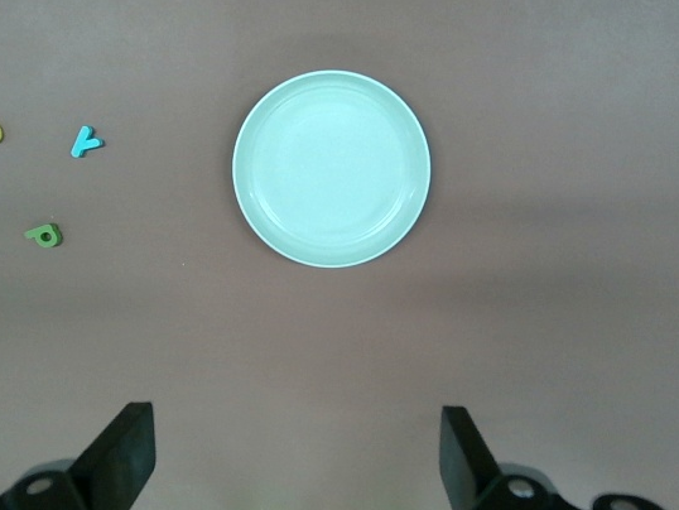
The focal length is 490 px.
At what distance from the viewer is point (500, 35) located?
47.3 cm

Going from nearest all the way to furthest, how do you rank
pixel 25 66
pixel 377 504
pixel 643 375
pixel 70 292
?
pixel 25 66
pixel 70 292
pixel 643 375
pixel 377 504

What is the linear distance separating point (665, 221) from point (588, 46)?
211 millimetres

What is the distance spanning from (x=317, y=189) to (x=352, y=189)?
3.7 cm

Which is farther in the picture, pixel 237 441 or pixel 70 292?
pixel 237 441

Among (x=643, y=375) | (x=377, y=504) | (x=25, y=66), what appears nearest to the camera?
(x=25, y=66)

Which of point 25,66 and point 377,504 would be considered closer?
point 25,66

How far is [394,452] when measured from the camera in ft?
2.034

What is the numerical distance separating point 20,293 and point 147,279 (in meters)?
0.147

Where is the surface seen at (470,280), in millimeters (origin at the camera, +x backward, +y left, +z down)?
(-551, -146, 29)

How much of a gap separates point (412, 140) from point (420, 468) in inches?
16.26

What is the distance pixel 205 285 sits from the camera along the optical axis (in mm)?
546

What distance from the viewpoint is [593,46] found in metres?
0.477

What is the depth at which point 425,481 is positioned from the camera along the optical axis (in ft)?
2.082

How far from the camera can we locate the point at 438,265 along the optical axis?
54.4cm

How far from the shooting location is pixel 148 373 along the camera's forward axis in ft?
1.900

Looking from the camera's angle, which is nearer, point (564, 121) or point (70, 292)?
point (564, 121)

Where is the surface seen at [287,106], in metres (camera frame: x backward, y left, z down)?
(-0.480, 0.052, -0.147)

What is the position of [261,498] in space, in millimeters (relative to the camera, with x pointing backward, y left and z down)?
(-638, 101, 315)

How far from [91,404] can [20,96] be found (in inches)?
14.16

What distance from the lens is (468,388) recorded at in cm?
59.3

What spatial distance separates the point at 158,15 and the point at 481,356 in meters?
0.505

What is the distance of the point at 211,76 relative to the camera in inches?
18.83
